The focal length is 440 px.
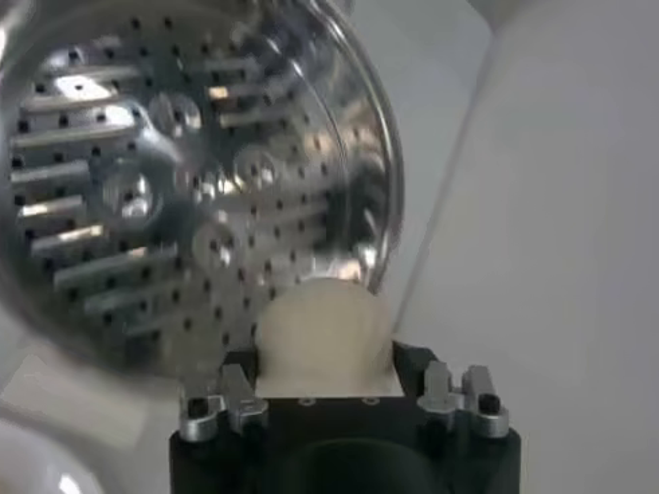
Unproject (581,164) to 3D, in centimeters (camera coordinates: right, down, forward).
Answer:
(29.1, -9.5, 52.5)

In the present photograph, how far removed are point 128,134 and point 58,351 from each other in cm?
16.2

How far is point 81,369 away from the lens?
24.1 cm

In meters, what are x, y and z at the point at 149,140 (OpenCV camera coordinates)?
(-0.135, -0.080, 0.327)

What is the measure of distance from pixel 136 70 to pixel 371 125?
0.188 meters

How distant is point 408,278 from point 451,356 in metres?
0.138

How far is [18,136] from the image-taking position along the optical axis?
28.0 centimetres

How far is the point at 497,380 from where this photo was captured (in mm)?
464

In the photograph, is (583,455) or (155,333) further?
(583,455)

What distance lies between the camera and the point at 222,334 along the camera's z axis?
1.113 feet

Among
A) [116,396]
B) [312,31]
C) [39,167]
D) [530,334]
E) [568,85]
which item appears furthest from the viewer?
[568,85]

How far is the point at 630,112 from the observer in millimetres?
511

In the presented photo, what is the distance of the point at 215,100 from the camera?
35.8 cm

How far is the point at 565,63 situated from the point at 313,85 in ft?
1.424

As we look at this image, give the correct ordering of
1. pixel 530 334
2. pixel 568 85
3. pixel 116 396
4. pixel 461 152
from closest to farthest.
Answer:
pixel 116 396
pixel 530 334
pixel 568 85
pixel 461 152

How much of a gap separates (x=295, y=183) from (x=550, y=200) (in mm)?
326

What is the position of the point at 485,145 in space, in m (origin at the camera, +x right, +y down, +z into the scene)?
(0.231, -0.150, 0.671)

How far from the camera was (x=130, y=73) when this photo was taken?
32.5cm

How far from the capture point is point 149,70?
13.11 inches

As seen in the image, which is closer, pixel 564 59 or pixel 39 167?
pixel 39 167

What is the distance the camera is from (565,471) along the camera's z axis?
1.220ft

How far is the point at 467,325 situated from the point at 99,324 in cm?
39.9

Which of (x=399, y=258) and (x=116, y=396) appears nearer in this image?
(x=116, y=396)
